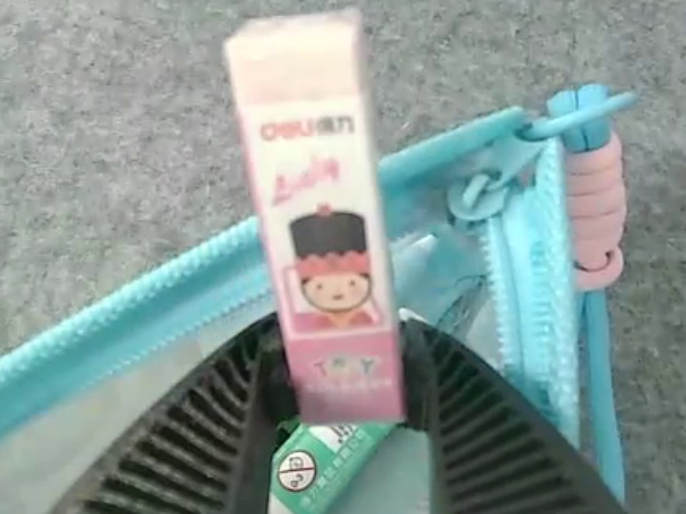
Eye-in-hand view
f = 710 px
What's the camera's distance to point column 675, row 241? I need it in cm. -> 32.5 cm.
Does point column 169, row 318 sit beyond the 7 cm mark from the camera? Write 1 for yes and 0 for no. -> 1
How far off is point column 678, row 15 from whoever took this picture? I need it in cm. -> 37.6 cm.
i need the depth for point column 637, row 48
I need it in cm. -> 37.3 cm.
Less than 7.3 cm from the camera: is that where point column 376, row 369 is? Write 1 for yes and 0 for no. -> 0
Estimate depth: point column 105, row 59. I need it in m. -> 0.423 m.
